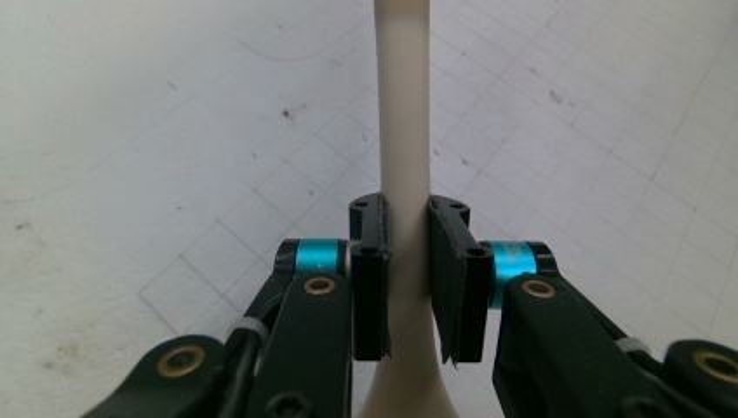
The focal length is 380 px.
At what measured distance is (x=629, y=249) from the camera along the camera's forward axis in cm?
17.6

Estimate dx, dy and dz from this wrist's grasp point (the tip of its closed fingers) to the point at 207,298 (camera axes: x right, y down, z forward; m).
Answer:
(-0.072, 0.027, 0.032)

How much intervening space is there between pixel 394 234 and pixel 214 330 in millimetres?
88

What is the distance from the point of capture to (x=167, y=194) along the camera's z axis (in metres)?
0.16

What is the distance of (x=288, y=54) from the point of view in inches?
7.84

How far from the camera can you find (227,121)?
17.8cm

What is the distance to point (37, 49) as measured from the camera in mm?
182

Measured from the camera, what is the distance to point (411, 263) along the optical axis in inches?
3.84

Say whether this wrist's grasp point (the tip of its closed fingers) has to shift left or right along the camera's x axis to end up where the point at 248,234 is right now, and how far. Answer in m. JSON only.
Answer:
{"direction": "left", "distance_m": 0.060}

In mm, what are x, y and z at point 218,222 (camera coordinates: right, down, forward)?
(-63, 6, 158)

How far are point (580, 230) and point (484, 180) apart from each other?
50 mm

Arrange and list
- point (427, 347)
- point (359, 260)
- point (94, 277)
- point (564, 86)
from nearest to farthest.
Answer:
1. point (359, 260)
2. point (427, 347)
3. point (94, 277)
4. point (564, 86)

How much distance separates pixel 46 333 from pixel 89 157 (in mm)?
73

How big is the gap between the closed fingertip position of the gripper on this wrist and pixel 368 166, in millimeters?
70

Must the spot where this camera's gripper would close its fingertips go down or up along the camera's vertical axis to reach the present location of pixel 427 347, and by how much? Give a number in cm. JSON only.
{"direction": "down", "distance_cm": 3.0}

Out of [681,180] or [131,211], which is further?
[681,180]

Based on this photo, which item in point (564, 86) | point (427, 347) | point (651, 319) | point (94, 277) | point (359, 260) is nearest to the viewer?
point (359, 260)

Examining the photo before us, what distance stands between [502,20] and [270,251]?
0.642 feet

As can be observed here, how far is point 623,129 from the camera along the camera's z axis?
20.6 centimetres

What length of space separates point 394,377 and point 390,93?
74 mm

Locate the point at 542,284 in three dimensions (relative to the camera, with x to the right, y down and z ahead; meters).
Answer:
(0.033, 0.015, 0.072)

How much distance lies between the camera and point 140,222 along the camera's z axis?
0.505ft

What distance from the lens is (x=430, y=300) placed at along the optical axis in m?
0.10

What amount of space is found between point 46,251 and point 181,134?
69mm

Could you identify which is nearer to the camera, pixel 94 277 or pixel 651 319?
pixel 94 277

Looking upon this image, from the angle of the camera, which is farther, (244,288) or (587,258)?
(587,258)

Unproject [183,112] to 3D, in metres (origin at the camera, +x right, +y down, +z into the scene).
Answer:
(-0.088, -0.045, 0.177)
